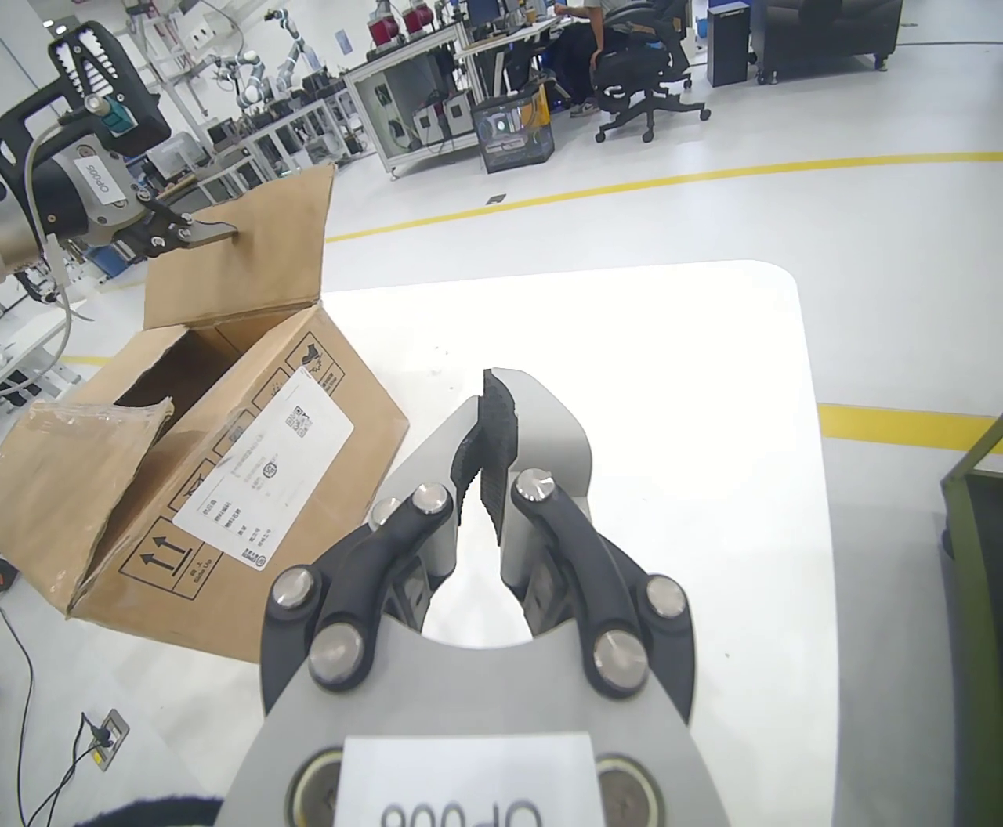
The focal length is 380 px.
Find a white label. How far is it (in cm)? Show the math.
Pixel: (262, 462)
Endpoints: (215, 547), (331, 399)
Apparent span = sqrt((331 - 215)^2 + (547 - 399)^2) = 188 px
Physical span ≈ 12.4 cm
Depth = focal length * physical span / apparent span = 380 * 12.4 / 188 = 25.1 cm
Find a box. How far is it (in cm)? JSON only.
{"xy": [258, 406], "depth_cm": 24.4}
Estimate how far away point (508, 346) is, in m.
0.436
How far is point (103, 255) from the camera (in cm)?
489.6
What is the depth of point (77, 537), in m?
0.175
